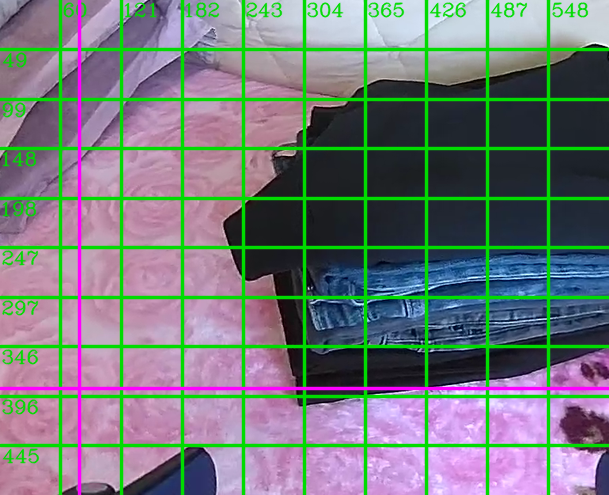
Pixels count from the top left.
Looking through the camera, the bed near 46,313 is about 0.60 meters away.
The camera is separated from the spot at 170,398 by 0.51 meters.
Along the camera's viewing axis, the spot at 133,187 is 0.72 meters out.
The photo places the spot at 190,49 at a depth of 0.90 meters.
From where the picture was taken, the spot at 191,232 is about 0.66 meters away.
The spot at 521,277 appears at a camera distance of 0.44 meters.
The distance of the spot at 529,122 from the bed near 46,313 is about 0.52 meters.
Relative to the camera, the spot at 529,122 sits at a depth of 0.51 meters.
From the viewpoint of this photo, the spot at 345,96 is 0.80 meters away.
